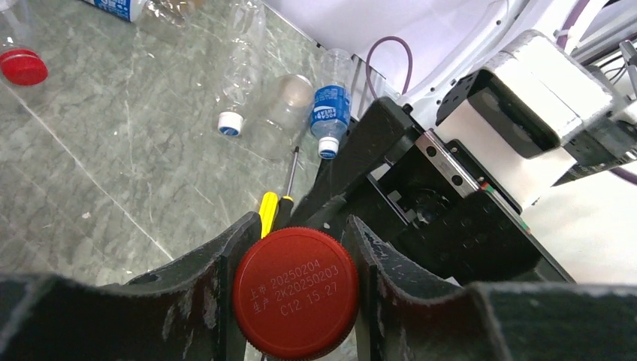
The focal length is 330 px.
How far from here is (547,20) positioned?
11.76 inches

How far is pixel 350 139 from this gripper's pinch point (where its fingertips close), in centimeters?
5.2

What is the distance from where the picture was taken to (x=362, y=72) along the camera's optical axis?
694 millimetres

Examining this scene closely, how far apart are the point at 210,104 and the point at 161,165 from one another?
119 millimetres

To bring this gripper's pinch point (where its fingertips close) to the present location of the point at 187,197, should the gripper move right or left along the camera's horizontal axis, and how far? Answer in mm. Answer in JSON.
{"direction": "left", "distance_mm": 145}

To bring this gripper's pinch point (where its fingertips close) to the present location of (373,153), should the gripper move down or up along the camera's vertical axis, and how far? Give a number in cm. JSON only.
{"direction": "up", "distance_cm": 3.3}

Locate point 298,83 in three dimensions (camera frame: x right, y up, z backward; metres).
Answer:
(-0.027, 0.142, -0.466)

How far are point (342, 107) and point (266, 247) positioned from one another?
1.460ft

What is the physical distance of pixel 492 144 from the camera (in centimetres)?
16.1

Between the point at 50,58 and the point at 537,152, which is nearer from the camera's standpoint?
the point at 537,152

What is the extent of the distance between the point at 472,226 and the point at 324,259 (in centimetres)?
10.2

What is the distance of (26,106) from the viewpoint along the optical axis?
0.319m

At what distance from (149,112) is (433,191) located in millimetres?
349

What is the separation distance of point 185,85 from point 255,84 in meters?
0.093

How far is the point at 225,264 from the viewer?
0.093m

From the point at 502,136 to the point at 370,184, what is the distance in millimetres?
74

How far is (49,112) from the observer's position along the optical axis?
1.076 feet

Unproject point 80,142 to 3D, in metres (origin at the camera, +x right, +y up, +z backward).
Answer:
(-0.247, 0.042, -0.334)

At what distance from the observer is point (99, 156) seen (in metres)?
0.339

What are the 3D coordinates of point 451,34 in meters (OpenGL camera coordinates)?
(0.261, 0.286, -0.625)

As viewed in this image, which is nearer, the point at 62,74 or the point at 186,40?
the point at 62,74

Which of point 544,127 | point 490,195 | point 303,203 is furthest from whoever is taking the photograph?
point 303,203

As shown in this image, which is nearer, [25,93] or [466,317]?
[466,317]

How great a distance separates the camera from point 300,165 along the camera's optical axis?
19.40 inches

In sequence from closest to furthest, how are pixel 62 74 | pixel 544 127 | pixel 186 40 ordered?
pixel 544 127, pixel 62 74, pixel 186 40

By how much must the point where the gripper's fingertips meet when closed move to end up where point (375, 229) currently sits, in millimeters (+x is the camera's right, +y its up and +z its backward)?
(43, -12, -55)

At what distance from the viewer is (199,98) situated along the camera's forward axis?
438mm
